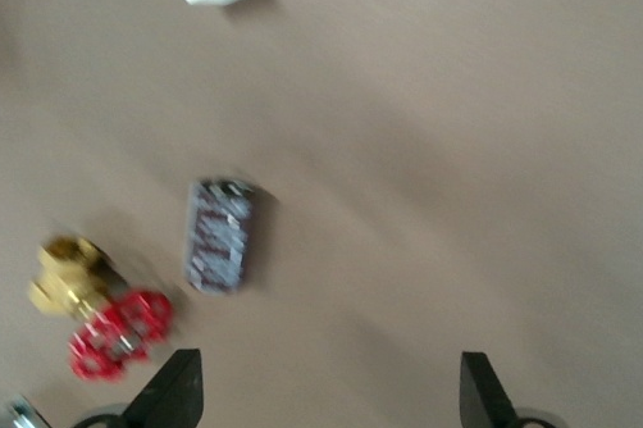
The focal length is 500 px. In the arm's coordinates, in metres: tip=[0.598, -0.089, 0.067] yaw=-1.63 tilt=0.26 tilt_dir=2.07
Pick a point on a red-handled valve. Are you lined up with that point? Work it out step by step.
Red-handled valve: pixel (119, 333)
Where the gripper would land: (374, 292)
Offset right in the image ≈ -0.112 m
Offset up in the image ≈ -0.015 m
Image right, in the arm's axes = (cos(yaw), sin(yaw)) = (cos(-1.63), sin(-1.63)) = (-0.059, -0.998)
Image up, in the arm's axes = (-sin(yaw), cos(yaw)) = (0.998, -0.059)
Move = offset right · image right + offset up · image up = -0.112 · (-0.059, -0.998) + (-0.015) · (0.998, -0.059) = (-0.008, 0.113) m
Goal = tip + move = (0.598, -0.089) + (-0.008, 0.113) = (0.590, 0.024) m
Distance to move = √((-0.008)² + 0.113²) = 0.113 m
Lined up (within 0.02 m)? 0.113 ≥ 0.02, so no
